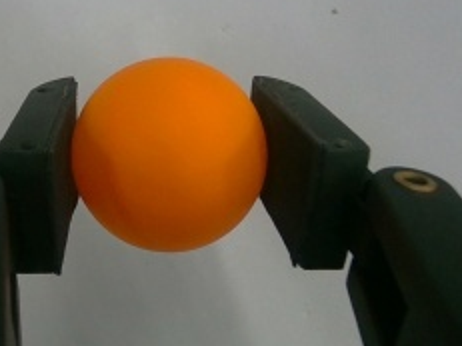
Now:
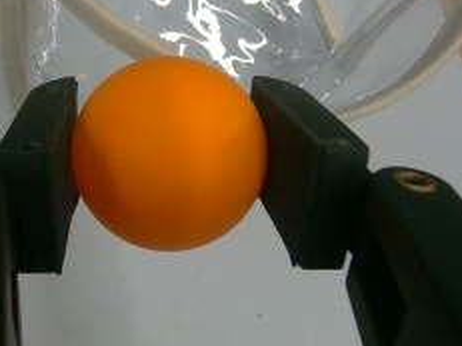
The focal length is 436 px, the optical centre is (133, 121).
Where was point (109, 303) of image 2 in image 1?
[91, 43]
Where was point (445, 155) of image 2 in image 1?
out of view
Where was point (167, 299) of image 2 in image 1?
[182, 18]
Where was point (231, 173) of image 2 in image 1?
moved
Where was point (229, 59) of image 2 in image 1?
out of view
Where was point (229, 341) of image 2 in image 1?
[294, 60]
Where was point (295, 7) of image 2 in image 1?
out of view
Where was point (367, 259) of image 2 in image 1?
on the gripper
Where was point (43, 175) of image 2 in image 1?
on the gripper
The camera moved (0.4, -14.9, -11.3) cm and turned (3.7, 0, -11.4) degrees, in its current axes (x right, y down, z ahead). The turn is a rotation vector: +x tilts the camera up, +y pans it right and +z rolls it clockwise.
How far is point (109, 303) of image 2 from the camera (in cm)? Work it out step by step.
Same point in image 1: (91, 43)
Lens distortion: small
With the camera's turn undone = (91, 43) rotated by (-3.7, 0, 11.4) degrees = (105, 65)
Shift in y = 65 − 303 = -238 px
Pixels from centre = 65 − 121 = -56 px
Depth = (focal length × move down − pixels from centre × move ahead) / shift = (436 × (-14.9) − (-56) × (-11.3)) / (-238) = (-6496.4 − 632.8) / (-238) = -7129.2 / (-238) = 30.0 cm
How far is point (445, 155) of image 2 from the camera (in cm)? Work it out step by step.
Same point in image 1: out of view, so can't triangulate
Estimated depth ≈ 31.5 cm
